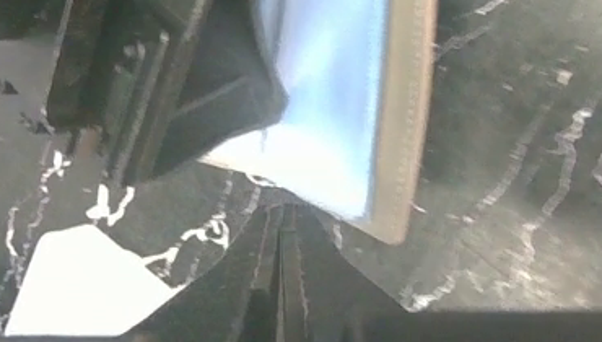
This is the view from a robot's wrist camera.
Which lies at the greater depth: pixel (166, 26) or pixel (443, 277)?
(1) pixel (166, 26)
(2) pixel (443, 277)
2
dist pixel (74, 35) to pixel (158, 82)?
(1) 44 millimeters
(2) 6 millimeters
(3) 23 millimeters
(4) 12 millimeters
3
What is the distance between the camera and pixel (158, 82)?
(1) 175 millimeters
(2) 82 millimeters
1
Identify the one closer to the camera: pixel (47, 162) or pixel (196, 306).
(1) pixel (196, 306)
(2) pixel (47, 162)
1
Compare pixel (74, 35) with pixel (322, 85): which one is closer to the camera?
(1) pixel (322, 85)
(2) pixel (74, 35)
2
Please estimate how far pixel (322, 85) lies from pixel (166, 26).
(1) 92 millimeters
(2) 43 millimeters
1
